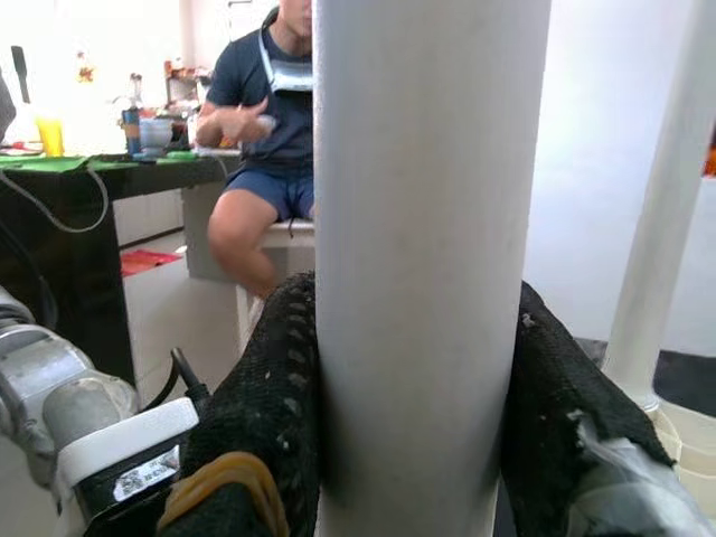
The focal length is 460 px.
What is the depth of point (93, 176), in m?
0.97
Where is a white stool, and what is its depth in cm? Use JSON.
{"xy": [284, 235], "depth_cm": 104.2}
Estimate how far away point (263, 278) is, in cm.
103.0
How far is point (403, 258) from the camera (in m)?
0.06
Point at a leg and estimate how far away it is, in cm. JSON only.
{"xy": [250, 206], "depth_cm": 100.3}
